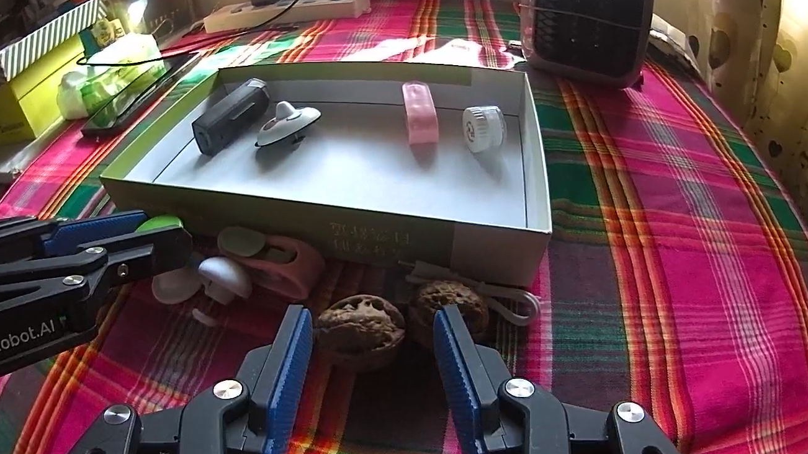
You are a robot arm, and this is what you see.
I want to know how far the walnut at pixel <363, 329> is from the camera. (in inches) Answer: 5 in
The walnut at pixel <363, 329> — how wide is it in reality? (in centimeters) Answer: 3 cm
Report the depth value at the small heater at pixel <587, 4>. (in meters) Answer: 0.23 m
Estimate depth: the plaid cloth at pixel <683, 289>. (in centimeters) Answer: 14 cm
